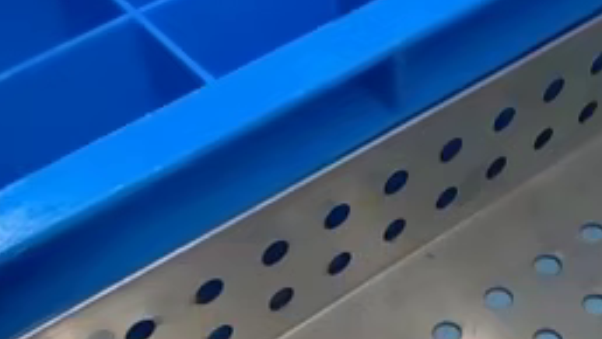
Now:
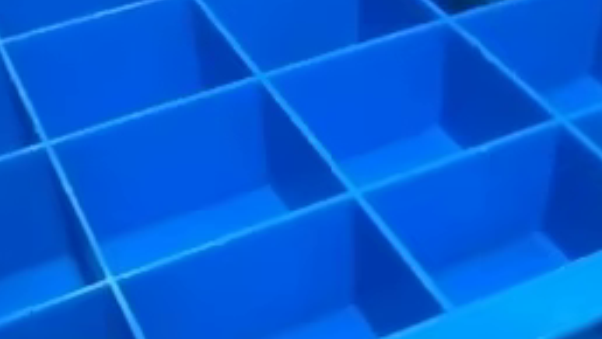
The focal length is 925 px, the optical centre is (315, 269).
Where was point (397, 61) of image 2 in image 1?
out of view
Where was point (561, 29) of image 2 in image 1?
out of view
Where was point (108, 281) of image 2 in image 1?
out of view
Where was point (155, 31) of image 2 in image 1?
out of view
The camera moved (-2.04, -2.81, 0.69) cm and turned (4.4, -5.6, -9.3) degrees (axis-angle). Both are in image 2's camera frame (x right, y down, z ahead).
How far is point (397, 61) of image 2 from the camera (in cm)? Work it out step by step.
Same point in image 1: out of view, so can't triangulate
Estimated depth ≈ 24.4 cm
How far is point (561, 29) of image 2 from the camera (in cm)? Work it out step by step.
Same point in image 1: out of view, so can't triangulate
Estimated depth ≈ 26.4 cm
